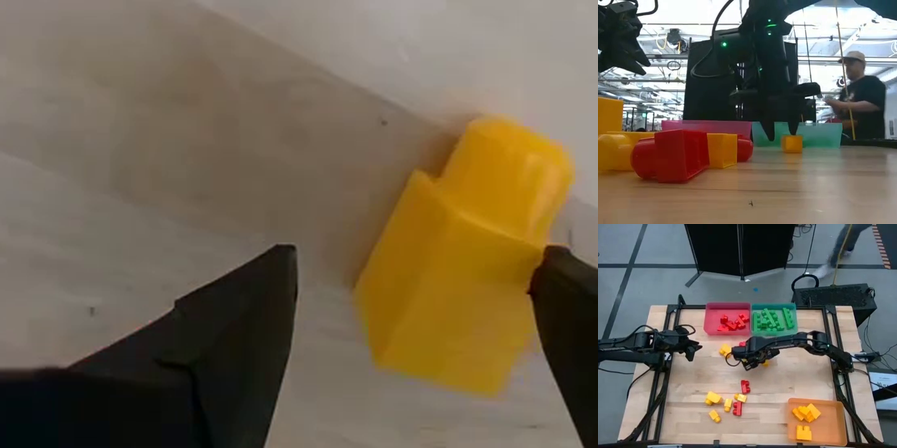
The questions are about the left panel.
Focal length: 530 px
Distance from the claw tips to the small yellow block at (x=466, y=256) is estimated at 0.4 in.
